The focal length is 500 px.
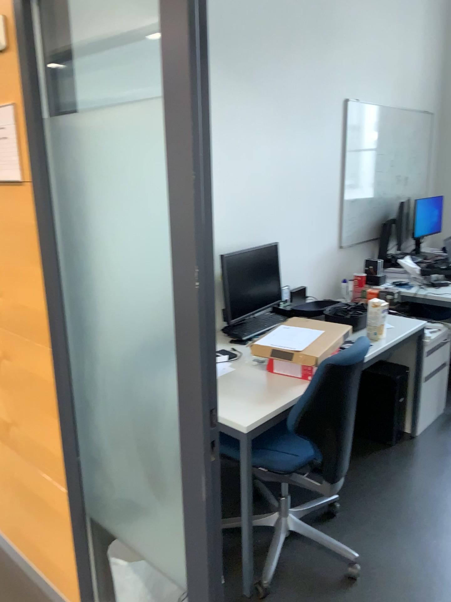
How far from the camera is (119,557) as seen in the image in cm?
174

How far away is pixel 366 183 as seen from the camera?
3.80 m

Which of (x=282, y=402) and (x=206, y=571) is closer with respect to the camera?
(x=206, y=571)

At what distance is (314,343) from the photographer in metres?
2.12

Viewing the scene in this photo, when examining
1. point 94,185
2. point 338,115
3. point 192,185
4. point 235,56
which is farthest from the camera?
point 338,115

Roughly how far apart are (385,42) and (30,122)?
3.20 meters

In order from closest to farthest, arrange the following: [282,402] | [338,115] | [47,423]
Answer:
[47,423] → [282,402] → [338,115]

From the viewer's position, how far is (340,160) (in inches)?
138

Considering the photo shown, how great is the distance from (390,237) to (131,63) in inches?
104

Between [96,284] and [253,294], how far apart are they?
1.53 meters

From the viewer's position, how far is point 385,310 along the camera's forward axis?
325cm

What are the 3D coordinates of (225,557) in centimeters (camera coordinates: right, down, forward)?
(0, 108, 206)

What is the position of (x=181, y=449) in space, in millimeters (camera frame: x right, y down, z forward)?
(-99, 351, 1133)

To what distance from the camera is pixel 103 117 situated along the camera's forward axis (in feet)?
4.00

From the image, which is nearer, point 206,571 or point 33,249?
point 206,571

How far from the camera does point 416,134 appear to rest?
4246mm

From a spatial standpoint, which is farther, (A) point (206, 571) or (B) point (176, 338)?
(A) point (206, 571)

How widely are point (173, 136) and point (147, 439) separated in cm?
73

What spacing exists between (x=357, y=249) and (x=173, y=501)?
305 cm

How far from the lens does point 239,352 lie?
2.24 metres

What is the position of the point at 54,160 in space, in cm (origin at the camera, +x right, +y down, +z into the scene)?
(-47, -37, 138)

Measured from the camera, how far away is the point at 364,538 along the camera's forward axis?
219 cm

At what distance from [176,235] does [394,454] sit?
7.84 feet
